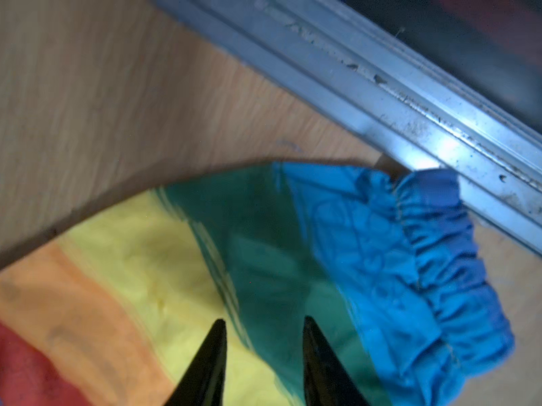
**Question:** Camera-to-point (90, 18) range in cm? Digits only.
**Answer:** 9.0

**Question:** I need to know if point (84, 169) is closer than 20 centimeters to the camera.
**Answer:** yes

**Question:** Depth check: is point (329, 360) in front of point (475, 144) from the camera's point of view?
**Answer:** yes

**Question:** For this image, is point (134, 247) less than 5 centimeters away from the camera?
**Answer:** no

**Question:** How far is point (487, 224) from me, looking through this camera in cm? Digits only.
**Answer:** 10.2

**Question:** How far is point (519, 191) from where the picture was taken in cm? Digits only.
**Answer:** 10.0

